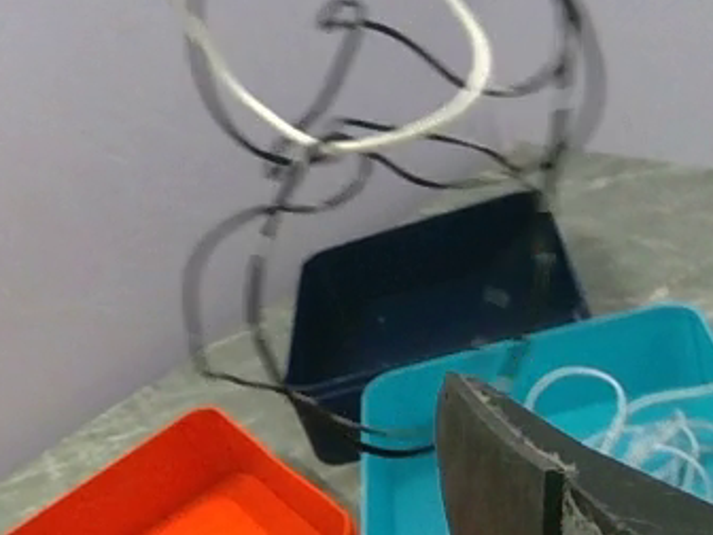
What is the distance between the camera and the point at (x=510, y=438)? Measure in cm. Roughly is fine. 11 centimeters
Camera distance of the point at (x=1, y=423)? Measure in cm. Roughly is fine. 70 centimeters
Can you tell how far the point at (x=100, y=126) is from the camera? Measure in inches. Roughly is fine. 28 inches
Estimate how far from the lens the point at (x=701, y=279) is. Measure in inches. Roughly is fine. 24 inches
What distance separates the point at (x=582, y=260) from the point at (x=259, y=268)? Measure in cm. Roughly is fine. 27 centimeters
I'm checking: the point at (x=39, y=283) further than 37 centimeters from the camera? Yes
